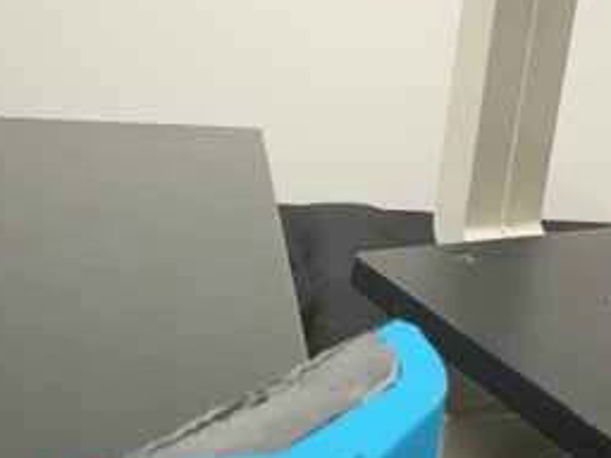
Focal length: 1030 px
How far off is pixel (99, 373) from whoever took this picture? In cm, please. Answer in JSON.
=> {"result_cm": 31.7}
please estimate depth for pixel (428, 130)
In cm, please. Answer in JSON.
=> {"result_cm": 105.6}
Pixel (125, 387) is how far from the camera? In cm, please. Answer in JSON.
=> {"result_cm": 31.0}
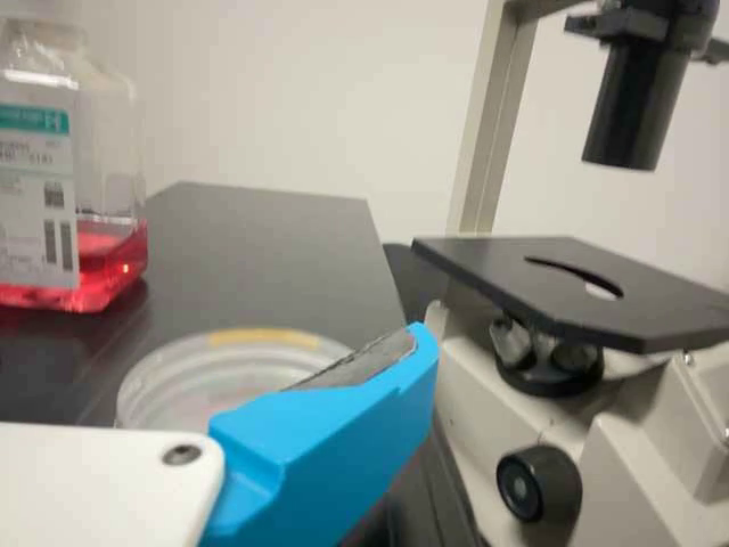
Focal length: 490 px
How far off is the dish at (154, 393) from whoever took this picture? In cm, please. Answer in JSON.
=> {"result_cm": 19.1}
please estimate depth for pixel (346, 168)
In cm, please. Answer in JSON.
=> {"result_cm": 105.8}
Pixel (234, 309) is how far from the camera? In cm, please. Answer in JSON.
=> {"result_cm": 29.6}
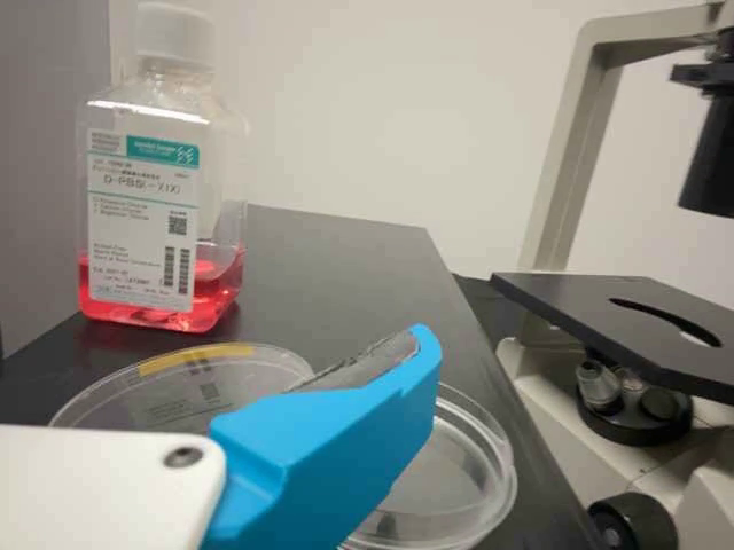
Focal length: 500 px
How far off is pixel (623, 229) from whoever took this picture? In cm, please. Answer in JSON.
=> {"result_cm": 108.5}
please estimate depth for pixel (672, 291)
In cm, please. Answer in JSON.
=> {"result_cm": 43.8}
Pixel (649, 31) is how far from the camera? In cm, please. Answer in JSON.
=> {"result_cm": 36.1}
